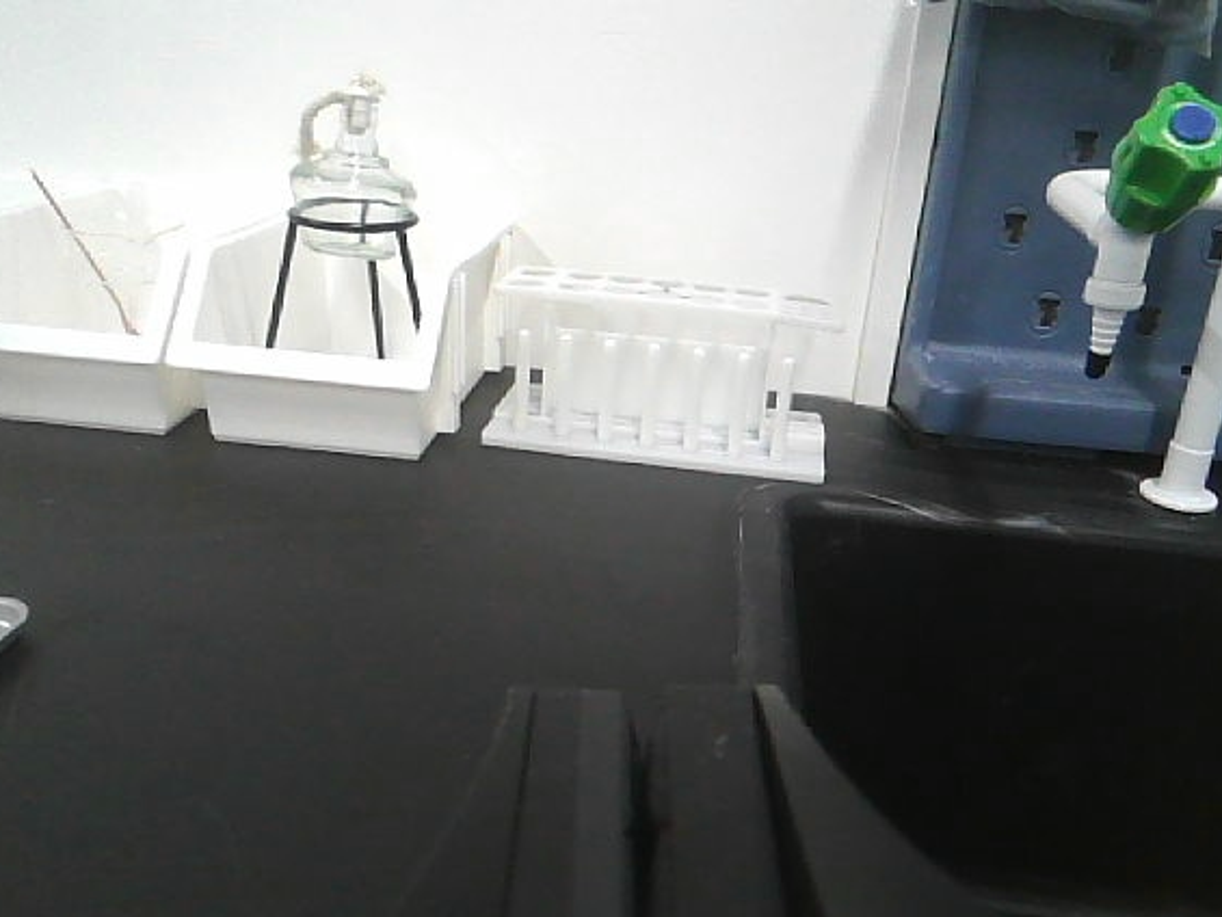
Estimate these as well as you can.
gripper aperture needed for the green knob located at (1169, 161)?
roughly 0.039 meters
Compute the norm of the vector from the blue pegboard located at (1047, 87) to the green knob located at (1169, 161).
approx 0.335 meters
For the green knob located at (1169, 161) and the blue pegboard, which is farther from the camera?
The more distant is the blue pegboard.
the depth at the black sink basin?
The black sink basin sits about 0.670 meters away.
